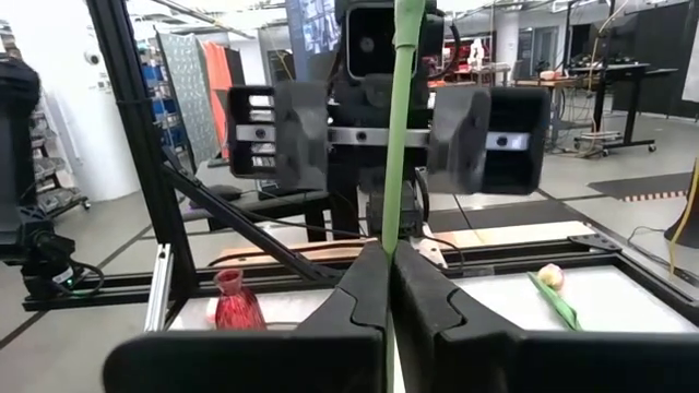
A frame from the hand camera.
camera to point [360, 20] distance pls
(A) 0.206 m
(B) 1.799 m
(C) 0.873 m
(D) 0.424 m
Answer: A
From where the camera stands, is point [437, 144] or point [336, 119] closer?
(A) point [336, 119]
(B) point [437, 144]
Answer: B
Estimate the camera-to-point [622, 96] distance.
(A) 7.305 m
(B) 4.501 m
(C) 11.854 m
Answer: B
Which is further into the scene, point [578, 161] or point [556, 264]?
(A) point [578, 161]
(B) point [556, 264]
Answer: A
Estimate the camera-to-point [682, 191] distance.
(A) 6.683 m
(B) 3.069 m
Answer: B
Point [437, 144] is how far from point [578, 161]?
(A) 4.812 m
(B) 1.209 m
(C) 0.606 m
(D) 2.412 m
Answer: A
